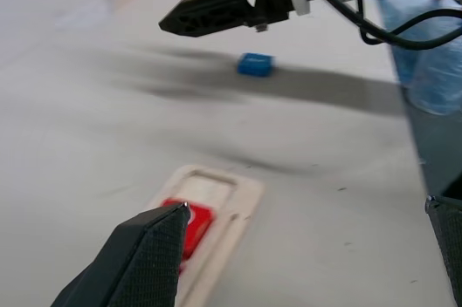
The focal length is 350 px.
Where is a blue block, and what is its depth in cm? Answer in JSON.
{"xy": [254, 65], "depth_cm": 32.7}
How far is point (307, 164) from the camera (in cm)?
24.2
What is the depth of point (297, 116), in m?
0.286
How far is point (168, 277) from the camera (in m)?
0.086
